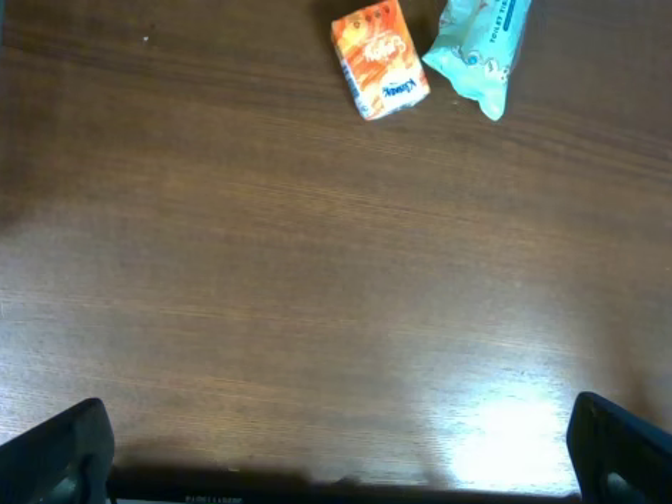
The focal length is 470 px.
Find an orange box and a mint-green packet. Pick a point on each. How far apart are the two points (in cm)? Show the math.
Orange box: pixel (373, 42), depth: about 34.1 cm
Mint-green packet: pixel (474, 50), depth: about 33.8 cm
Offset in the image plane: about 7.4 cm
Depth offset = 34.1 - 33.8 = 0.3 cm
Distance = sqrt(offset in the image plane^2 + depth offset^2) = sqrt(7.4^2 + 0.3^2) = 7.4 cm
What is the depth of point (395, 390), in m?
0.408
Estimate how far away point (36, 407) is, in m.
0.363
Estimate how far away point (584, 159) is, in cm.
40.9
